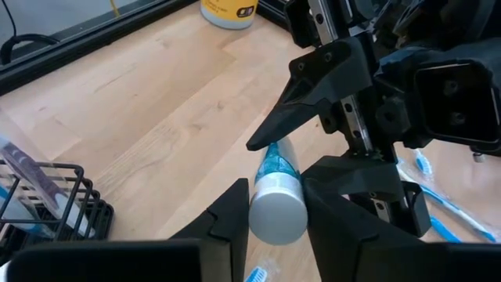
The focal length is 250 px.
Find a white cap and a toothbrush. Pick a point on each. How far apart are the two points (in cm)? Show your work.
White cap: pixel (277, 212), depth: about 9.3 cm
Toothbrush: pixel (19, 161), depth: about 15.7 cm
Gap across the image: about 15.5 cm
Depth gap = 15.7 - 9.3 = 6.4 cm
Straight-line distance = sqrt(gap across the image^2 + depth gap^2) = sqrt(15.5^2 + 6.4^2) = 16.8 cm
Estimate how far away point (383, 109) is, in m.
0.155
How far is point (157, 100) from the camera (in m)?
0.350
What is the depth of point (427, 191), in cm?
36.6
